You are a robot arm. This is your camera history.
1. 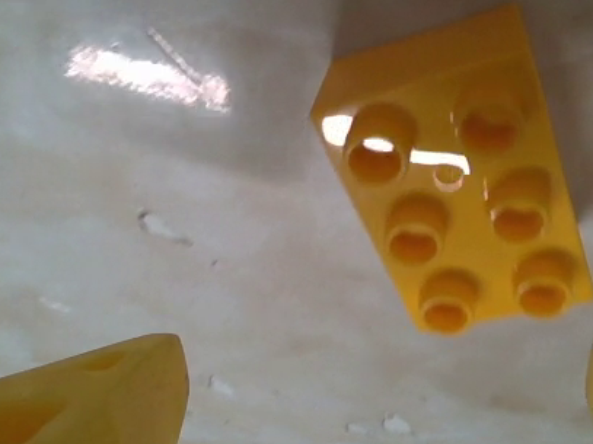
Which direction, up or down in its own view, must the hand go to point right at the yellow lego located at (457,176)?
Up

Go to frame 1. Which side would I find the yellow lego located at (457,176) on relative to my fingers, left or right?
Right

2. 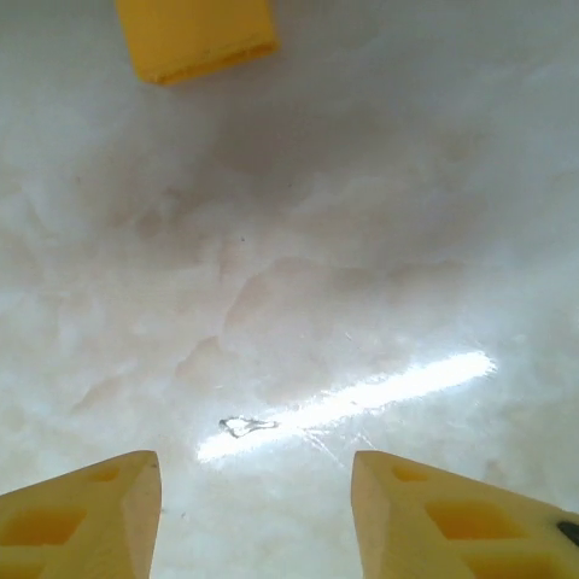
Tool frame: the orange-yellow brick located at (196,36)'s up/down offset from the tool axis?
Up 7.8 cm

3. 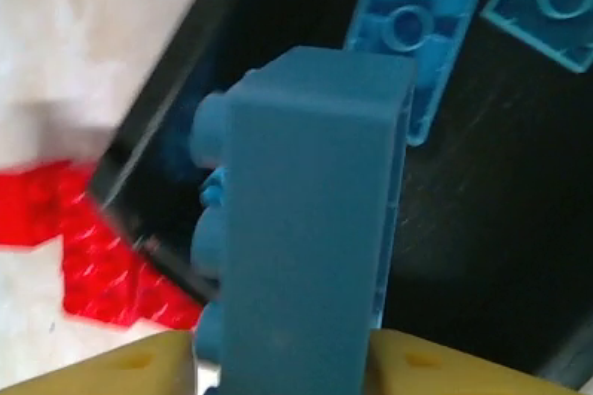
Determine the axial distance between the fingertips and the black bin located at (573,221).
7.7 cm

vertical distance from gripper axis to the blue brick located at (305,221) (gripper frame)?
Up 3.2 cm

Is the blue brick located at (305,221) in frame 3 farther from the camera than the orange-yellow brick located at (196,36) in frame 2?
No

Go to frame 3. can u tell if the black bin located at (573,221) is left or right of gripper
Right

